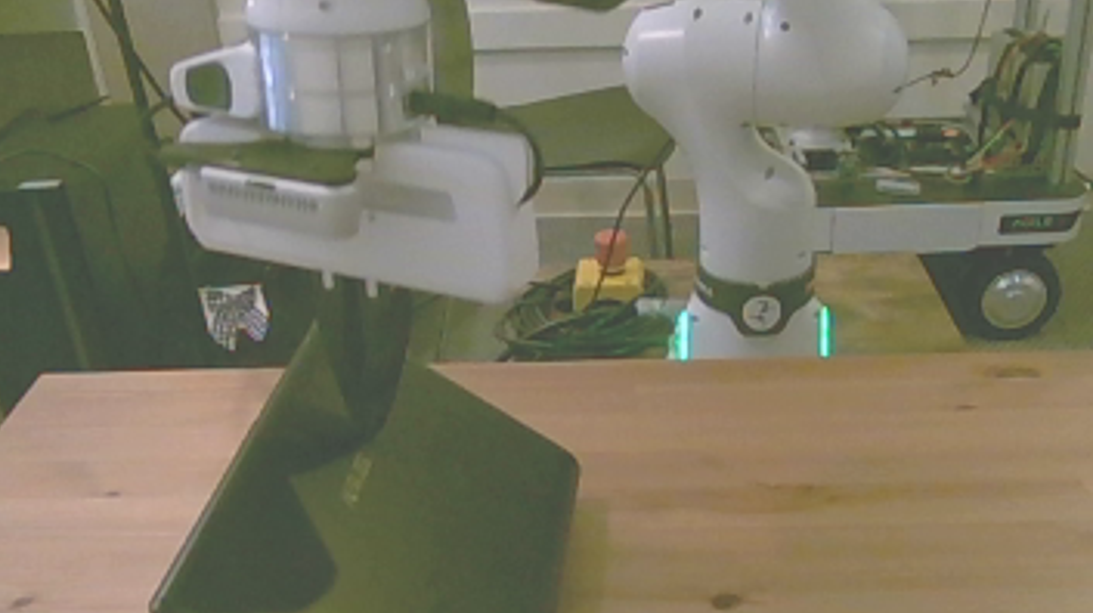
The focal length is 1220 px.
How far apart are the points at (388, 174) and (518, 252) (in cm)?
7.5
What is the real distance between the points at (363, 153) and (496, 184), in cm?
7.0
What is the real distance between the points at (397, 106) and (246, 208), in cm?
11.6
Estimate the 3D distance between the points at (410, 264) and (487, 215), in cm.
5.5
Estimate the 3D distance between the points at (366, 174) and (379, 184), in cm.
0.8
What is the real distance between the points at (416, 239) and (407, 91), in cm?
7.1
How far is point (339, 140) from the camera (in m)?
0.581
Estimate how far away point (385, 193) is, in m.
0.598
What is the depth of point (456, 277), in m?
0.598
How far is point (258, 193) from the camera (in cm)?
62.8
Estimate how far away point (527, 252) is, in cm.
59.6
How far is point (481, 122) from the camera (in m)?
0.572
